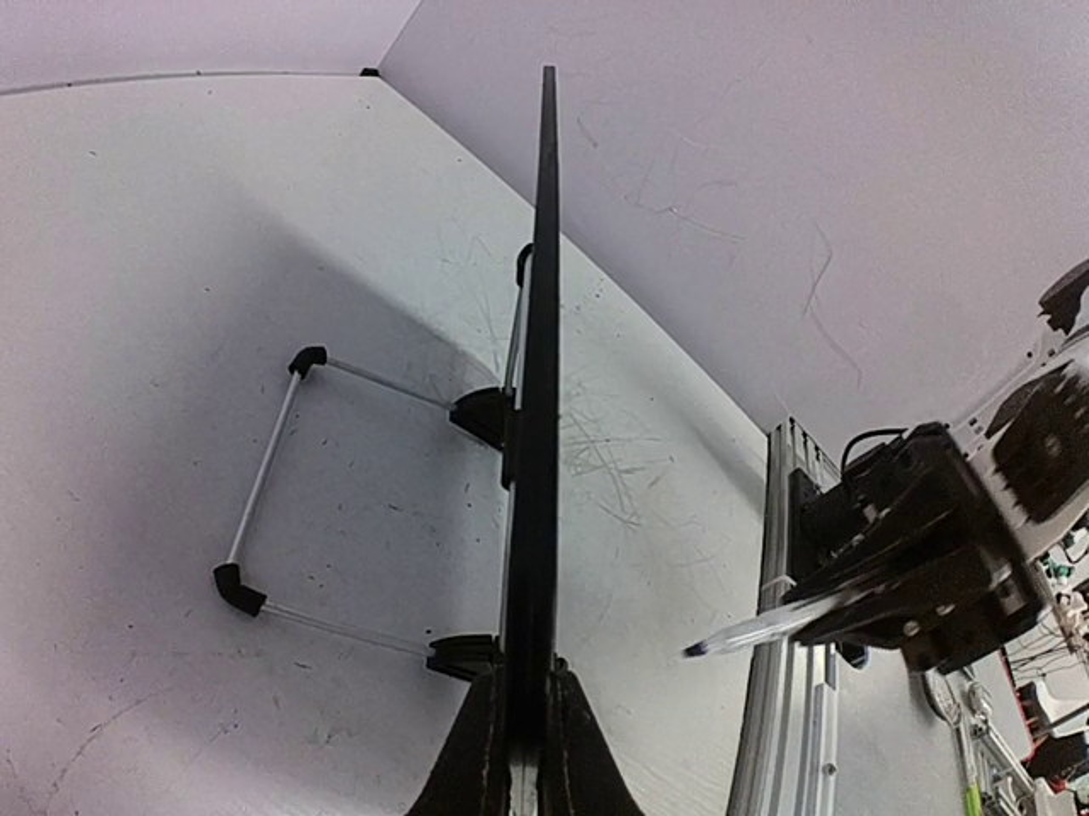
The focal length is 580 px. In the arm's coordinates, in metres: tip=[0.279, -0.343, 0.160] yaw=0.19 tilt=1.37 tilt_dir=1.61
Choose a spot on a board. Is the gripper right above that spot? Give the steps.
Board: pixel (541, 342)
Spot straight below the gripper: (296, 788)
Offset right in the image ~ -0.023 m (measured parallel to the ground, though from here the point appears right of the landing spot)
Offset up in the image ~ 0.046 m
Image right, in the arm's axes = (cos(yaw), sin(yaw)) = (cos(0.19), sin(0.19)) = (0.982, 0.189)
Image up, in the arm's axes = (-sin(yaw), cos(yaw)) = (-0.189, 0.982)
Move = offset right * image right + offset up * image up = -0.023 * (0.982, 0.189) + 0.046 * (-0.189, 0.982) = (-0.031, 0.041) m
New position = tip + move = (0.279, -0.343) + (-0.031, 0.041) = (0.248, -0.302) m
Length of the move = sqrt((-0.031)**2 + 0.041**2) = 0.051 m
Lined up (within 0.02 m)? 0.051 >= 0.02, so no
